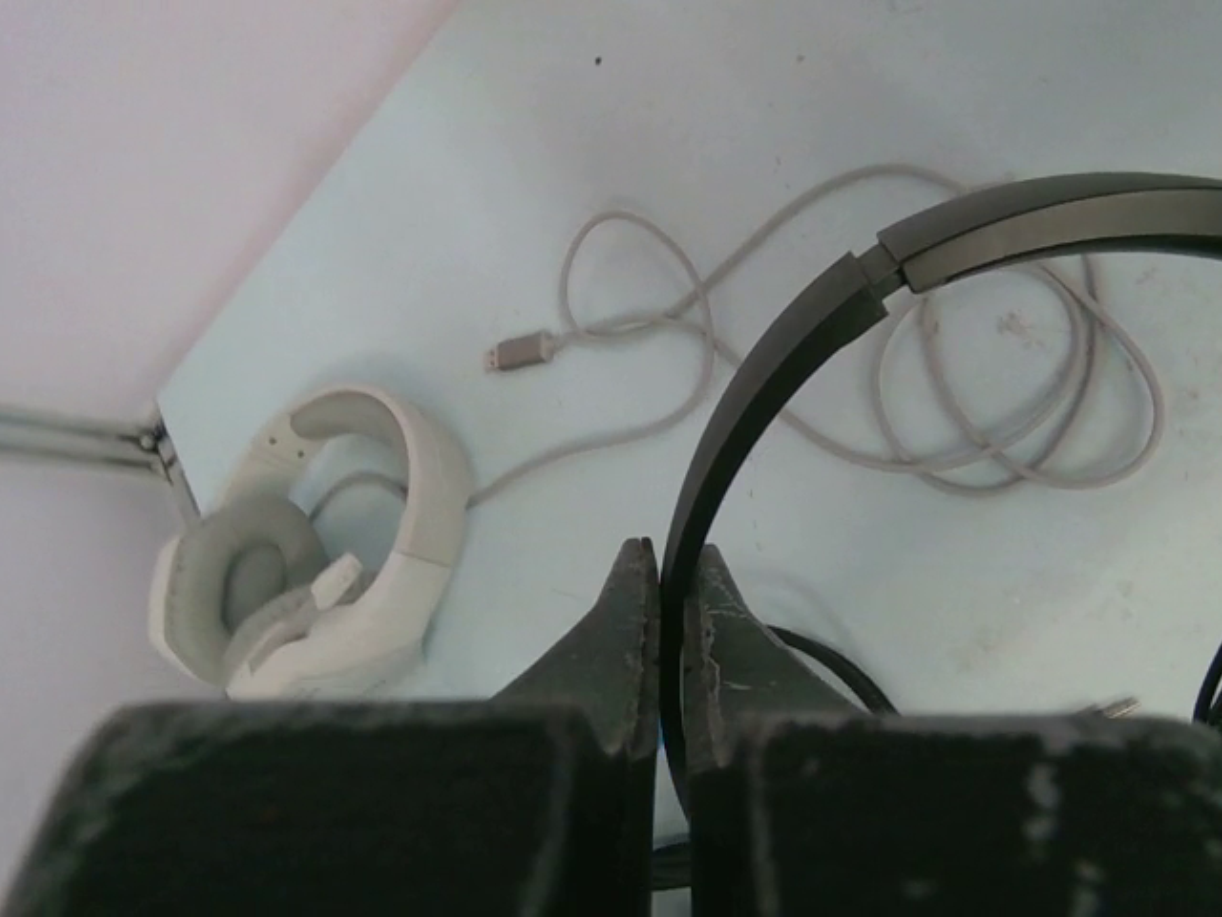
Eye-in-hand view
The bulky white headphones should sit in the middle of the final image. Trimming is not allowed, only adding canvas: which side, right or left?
left
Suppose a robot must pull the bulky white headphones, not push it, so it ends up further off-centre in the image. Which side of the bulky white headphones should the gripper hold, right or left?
left
